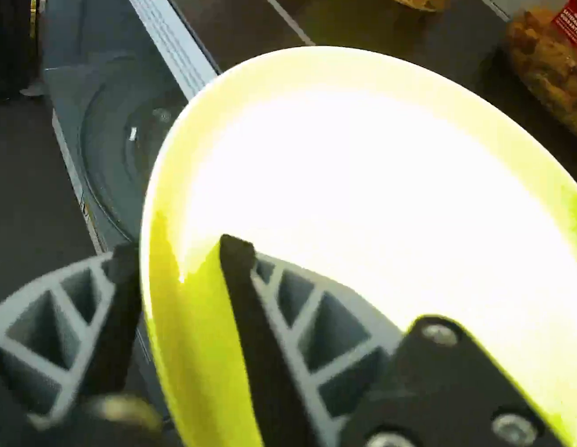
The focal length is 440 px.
Give the depth of pixel (376, 149) relative to the camera. (in inches) Leave out the unit.
7.4

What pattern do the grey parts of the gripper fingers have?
Open triangular ribs

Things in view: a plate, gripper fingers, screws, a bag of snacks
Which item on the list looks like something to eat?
Snacks

Pixel (399, 29) vs the plate at (392, 193): is the first one nearer the camera?
no

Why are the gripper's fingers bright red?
They aren't; they're grey and black.

